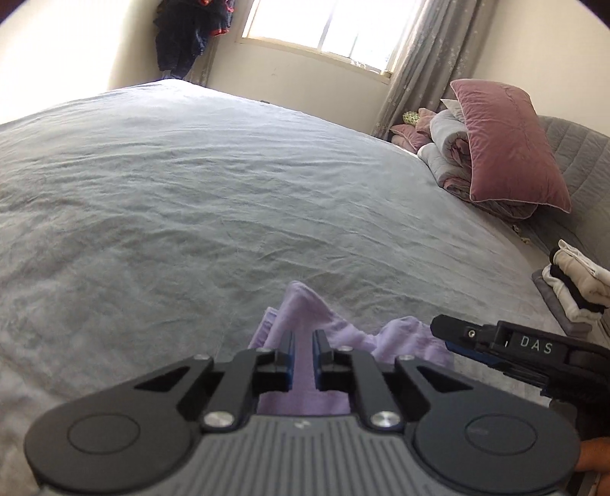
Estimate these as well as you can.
| the grey bed sheet at (x=191, y=190) camera distance (centimetres) | 37 |
| the pink pillow at (x=507, y=145) distance to camera (centimetres) | 72 |
| depth reading for pixel (x=253, y=427) (centimetres) | 6 |
| range delta pixel (x=361, y=50) minus pixel (x=314, y=135) (centimetres) | 106 |
| pixel (x=285, y=30) depth from viewpoint (centimetres) | 189 |
| pixel (x=62, y=241) camera depth (centimetres) | 21 |
